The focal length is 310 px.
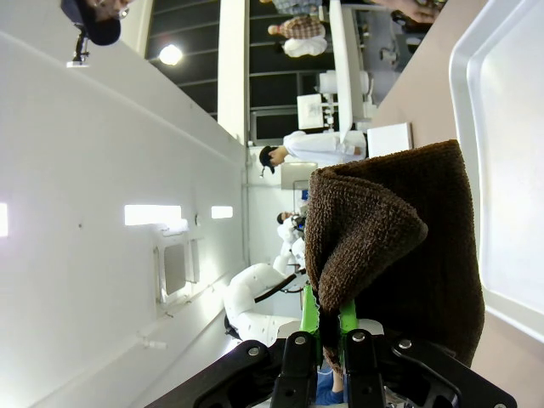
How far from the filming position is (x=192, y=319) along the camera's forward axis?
351.2 centimetres

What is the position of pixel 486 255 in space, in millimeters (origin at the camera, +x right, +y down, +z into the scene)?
(297, 57, 346)

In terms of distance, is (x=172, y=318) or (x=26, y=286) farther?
(x=172, y=318)

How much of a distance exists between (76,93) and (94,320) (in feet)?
5.283

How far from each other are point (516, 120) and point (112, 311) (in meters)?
2.506

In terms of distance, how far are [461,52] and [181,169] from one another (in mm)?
3446

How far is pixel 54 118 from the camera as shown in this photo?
1586 mm

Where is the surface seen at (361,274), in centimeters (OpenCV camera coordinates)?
(3.6, 2.3, 11.3)

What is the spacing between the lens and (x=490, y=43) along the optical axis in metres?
0.275

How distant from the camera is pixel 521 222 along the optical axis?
0.265m

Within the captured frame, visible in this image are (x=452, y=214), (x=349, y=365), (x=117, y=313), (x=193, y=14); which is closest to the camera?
(x=349, y=365)

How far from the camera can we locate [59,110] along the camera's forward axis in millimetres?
1614

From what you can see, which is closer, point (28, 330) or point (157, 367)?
point (28, 330)

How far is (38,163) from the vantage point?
1475 mm

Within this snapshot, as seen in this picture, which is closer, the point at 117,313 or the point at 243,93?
the point at 117,313

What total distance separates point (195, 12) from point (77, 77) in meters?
5.854

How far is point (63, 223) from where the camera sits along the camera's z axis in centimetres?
168.9

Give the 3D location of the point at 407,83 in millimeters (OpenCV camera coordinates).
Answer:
(332, -306, 641)

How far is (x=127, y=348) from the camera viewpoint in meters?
2.206

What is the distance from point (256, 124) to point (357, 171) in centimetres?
689.9

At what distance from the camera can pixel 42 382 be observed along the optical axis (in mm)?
1265

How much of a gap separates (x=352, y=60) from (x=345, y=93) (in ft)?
0.802

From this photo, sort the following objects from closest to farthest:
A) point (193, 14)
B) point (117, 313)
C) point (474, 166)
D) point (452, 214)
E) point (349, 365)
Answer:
point (349, 365)
point (452, 214)
point (474, 166)
point (117, 313)
point (193, 14)
